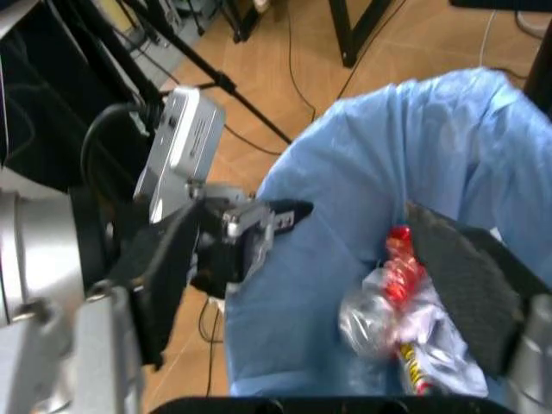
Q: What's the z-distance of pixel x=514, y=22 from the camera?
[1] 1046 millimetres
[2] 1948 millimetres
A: [1] 1046 millimetres
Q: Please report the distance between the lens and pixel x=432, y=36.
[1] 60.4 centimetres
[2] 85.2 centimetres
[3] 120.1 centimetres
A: [3] 120.1 centimetres
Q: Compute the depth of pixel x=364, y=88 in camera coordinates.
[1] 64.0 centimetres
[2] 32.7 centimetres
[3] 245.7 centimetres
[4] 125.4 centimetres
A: [4] 125.4 centimetres
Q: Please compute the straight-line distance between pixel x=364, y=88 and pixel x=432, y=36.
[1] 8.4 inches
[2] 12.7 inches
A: [2] 12.7 inches
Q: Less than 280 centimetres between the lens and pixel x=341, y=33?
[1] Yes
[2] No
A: [1] Yes
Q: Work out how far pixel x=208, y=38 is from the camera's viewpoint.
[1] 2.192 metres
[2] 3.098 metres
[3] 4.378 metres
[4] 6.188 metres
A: [1] 2.192 metres
